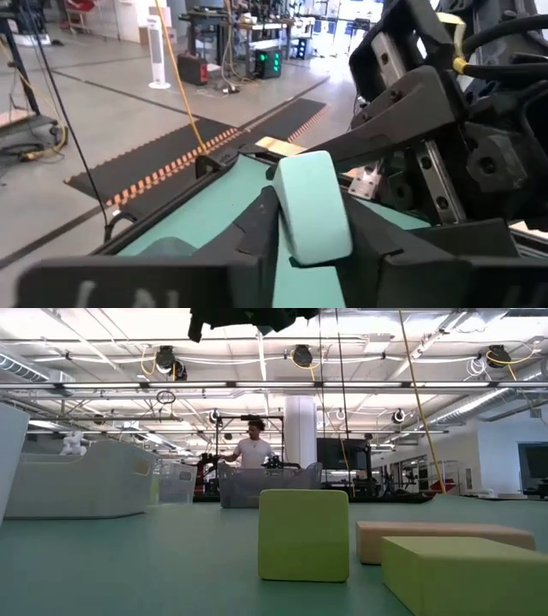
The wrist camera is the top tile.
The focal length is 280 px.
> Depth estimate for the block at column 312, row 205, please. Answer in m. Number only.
0.08
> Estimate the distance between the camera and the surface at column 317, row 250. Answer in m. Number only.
0.08
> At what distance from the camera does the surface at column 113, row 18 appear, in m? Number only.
5.01
